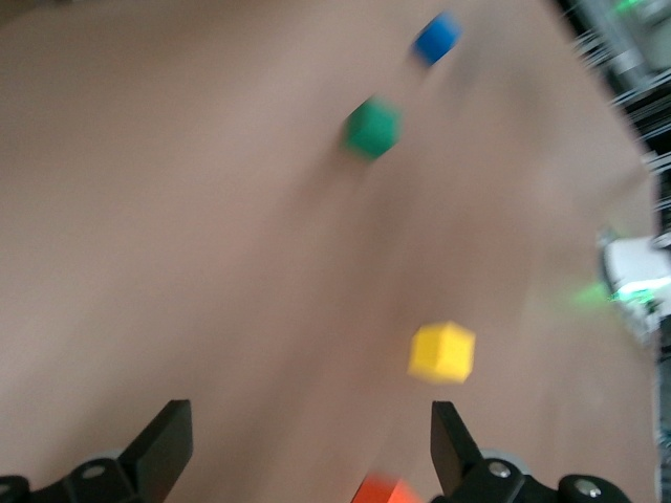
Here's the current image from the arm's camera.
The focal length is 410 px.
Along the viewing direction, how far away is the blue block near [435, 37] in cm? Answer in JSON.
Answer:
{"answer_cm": 66.8}
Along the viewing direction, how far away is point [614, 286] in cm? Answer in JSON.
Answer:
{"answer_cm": 87.7}
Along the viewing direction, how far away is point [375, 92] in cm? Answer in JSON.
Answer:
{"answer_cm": 59.2}
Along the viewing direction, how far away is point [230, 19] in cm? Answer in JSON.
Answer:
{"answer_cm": 47.2}
